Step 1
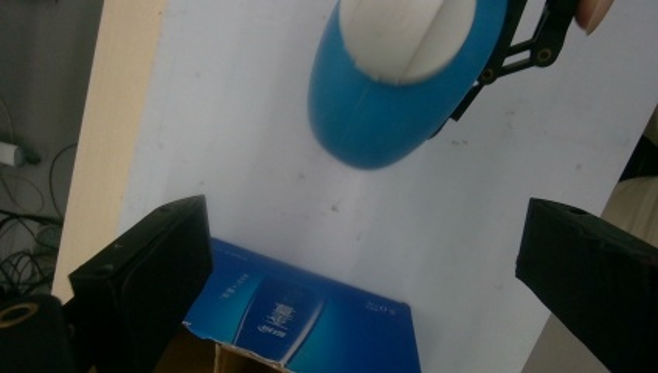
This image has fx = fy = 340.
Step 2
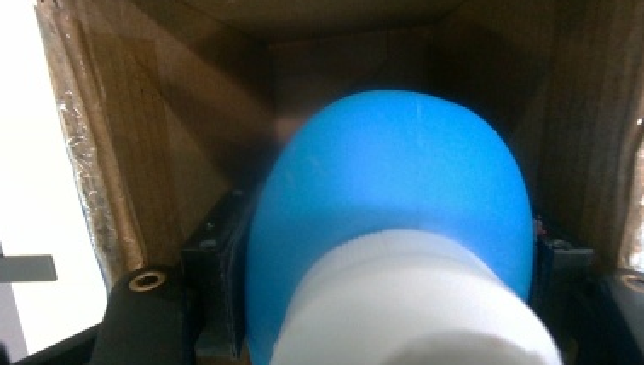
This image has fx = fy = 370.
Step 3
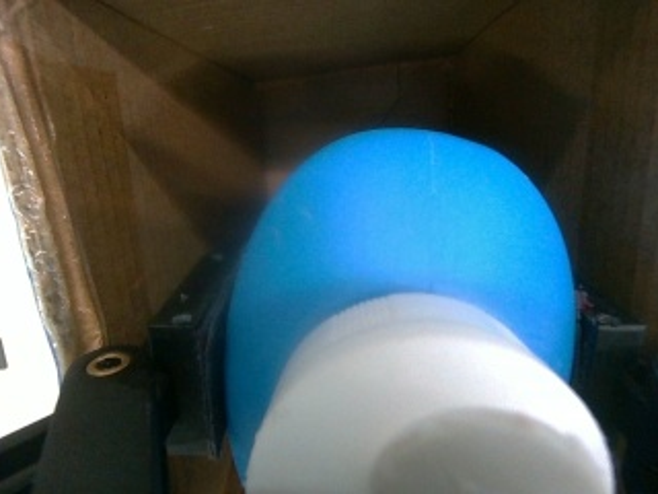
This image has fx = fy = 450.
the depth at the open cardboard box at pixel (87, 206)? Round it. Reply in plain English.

Roughly 3 inches from the viewpoint.

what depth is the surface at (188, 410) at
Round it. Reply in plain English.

That's 3 inches.

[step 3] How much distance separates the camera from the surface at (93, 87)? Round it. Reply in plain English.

The surface at (93, 87) sits about 3 inches away.

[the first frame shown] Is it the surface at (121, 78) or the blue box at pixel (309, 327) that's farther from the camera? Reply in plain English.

Looks like the surface at (121, 78).

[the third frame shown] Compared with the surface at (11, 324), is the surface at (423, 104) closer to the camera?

Yes

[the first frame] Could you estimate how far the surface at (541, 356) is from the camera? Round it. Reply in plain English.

About 15 inches.

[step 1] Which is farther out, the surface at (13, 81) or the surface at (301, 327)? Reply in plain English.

The surface at (13, 81) is deeper.

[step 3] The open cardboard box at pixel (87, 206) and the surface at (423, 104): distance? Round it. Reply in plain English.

My estimate is 7 inches.

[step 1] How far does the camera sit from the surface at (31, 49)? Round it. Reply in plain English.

Around 46 inches.

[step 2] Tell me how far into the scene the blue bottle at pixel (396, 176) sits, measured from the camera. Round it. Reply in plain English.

3 inches, roughly.

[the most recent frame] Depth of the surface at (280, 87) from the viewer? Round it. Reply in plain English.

Somewhere near 9 inches.

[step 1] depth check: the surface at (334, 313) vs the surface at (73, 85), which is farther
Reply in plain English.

The surface at (73, 85) is deeper.

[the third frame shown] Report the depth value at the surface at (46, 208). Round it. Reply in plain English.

Roughly 3 inches.

